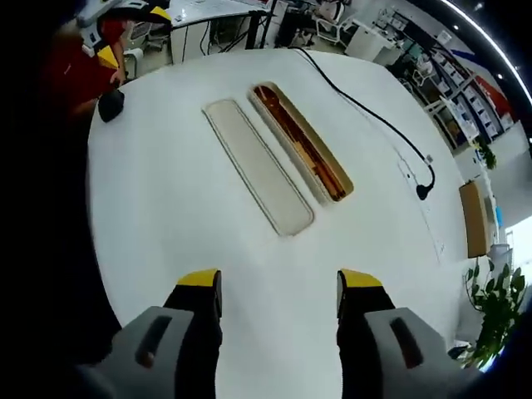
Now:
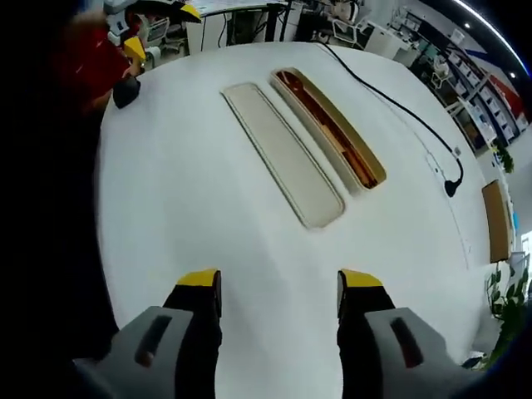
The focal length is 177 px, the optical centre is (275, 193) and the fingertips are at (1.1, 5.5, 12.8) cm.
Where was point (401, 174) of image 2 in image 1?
[370, 184]
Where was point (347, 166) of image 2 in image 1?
[316, 181]
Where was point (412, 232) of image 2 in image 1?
[380, 236]
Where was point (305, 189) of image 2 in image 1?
[278, 202]
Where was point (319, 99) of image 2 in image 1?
[294, 115]
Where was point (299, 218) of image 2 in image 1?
[273, 227]
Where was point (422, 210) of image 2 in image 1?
[391, 215]
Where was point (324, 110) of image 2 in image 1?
[298, 126]
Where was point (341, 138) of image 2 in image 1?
[312, 153]
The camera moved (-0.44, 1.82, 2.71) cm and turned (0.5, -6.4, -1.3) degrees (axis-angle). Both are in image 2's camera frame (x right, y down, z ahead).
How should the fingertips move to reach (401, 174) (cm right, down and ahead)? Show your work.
In image 1: (370, 184)
Lens distortion: too large to triangulate
Depth by eye ~ 22.3 cm
Right of the camera ~ 19.8 cm
Down from the camera ~ -3.0 cm
From the fingertips = (right, down, depth) - fingertips = (19.8, -3.0, 22.3) - (1.1, 5.5, 12.8) = (18.7, -8.5, 9.5) cm
Between the fingers? no
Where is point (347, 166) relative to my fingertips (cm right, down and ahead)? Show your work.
In image 1: (316, 181)
Lens distortion: too large to triangulate
Depth by eye ~ 18.7 cm
Right of the camera ~ 8.1 cm
Down from the camera ~ -3.1 cm
From the fingertips = (right, down, depth) - fingertips = (8.1, -3.1, 18.7) - (1.1, 5.5, 12.8) = (7.0, -8.6, 5.9) cm
Between the fingers? no
